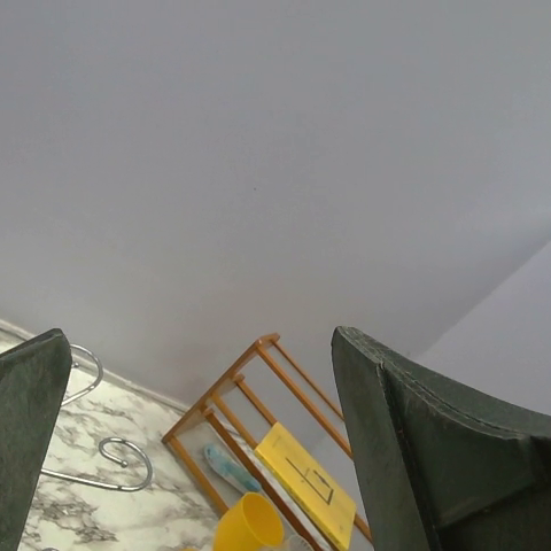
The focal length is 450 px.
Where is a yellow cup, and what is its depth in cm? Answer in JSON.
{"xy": [249, 527], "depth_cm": 62.8}
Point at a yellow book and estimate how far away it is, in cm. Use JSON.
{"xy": [301, 475], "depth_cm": 80.8}
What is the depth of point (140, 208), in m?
0.795
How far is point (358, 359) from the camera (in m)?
0.122
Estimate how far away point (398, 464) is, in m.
0.095
